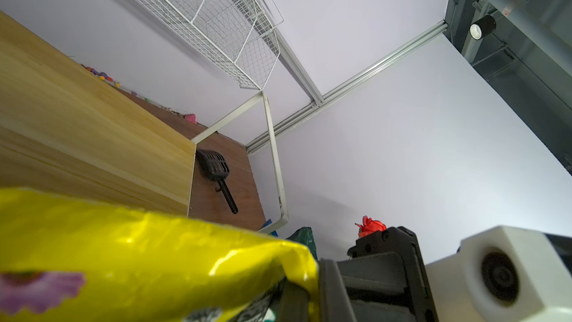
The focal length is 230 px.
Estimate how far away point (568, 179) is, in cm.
67.4
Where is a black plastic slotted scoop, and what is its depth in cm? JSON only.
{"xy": [213, 166], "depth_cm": 70.0}
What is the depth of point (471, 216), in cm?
72.6
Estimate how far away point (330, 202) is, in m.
0.88
